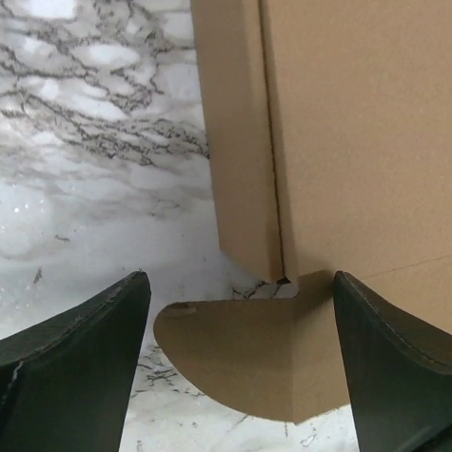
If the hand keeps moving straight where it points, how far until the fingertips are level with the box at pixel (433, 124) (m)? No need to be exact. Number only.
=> 0.06
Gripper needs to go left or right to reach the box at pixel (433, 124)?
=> right
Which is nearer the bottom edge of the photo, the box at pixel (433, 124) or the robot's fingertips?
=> the robot's fingertips
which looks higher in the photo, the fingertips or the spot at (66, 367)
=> the fingertips
